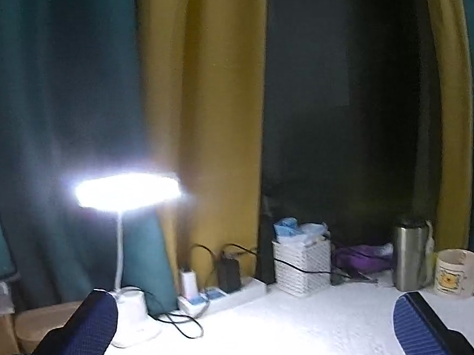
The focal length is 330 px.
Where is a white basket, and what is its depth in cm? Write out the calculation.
Location: (313, 258)
Opposite edges: (275, 269), (330, 267)
Apparent size = sqrt((330 - 275)^2 + (269 - 267)^2) = 55 px
True size ≈ 12.3 cm
Distance = focal length * true size / apparent size = 330 * 12.3 / 55 = 73.8 cm
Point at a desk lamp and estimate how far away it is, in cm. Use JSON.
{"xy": [122, 193], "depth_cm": 43.9}
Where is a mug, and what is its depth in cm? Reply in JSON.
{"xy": [457, 268], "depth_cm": 56.3}
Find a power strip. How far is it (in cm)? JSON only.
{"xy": [251, 290], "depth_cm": 69.7}
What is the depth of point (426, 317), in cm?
8.6
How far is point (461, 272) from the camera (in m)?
0.56
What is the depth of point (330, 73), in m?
0.88
